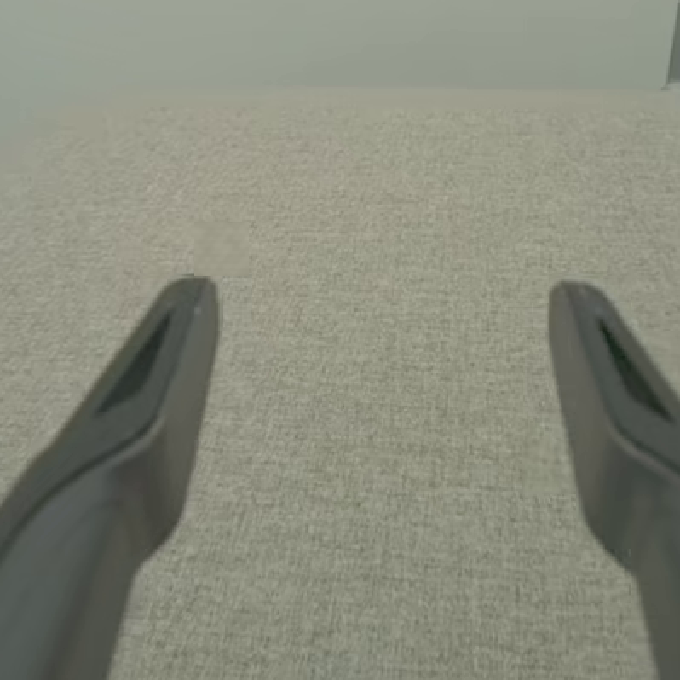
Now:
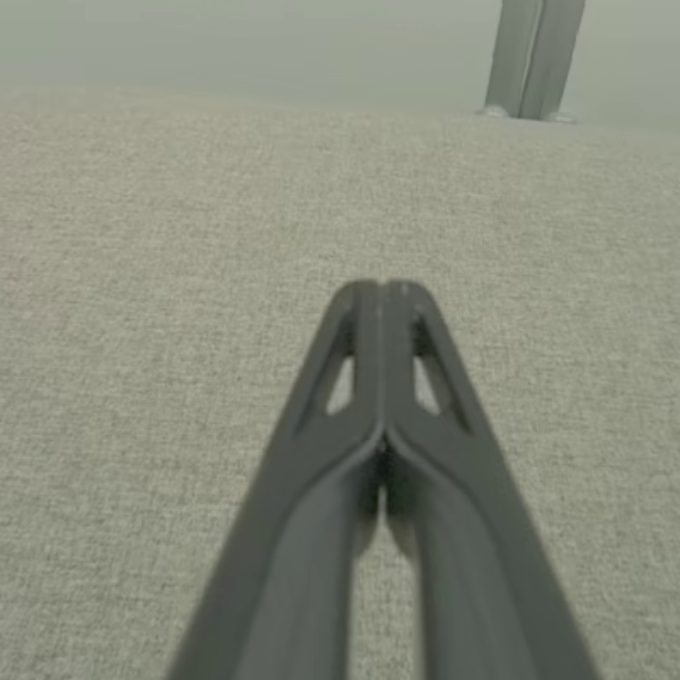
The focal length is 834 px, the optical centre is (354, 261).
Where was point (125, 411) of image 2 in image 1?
[366, 399]
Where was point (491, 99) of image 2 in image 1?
[674, 74]
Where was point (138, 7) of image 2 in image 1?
[312, 13]
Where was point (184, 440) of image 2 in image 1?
[427, 426]
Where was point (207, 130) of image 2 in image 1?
[403, 125]
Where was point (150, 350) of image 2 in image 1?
[382, 339]
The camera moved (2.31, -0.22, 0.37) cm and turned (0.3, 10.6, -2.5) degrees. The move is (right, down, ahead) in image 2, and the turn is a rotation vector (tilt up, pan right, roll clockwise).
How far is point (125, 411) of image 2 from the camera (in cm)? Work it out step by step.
Same point in image 1: (366, 399)
Lens distortion: small
With the camera's turn undone = (366, 399) rotated by (-0.3, -10.6, 2.5) degrees = (204, 403)
Disparity in x = 204 − 125 = 79 px
Pixels from centre = 204 − 354 = -150 px
Depth = (focal length × move right − pixels from centre × move ahead) / disparity = (834 × 2.31 − (-150) × 0.37) / 79 = (1926.54 − (-55.5)) / 79 = 1982.04 / 79 = 25.1 cm
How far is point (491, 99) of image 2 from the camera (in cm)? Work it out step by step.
Same point in image 1: (674, 74)
Lens distortion: small
With the camera's turn undone = (674, 74) rotated by (-0.3, -10.6, 2.5) degrees = (514, 98)
Disparity in x = 514 − 491 = 23 px
Pixels from centre = 514 − 354 = 160 px
Depth = (focal length × move right − pixels from centre × move ahead) / disparity = (834 × 2.31 − 160 × 0.37) / 23 = (1926.54 − 59.2) / 23 = 1867.34 / 23 = 81.2 cm
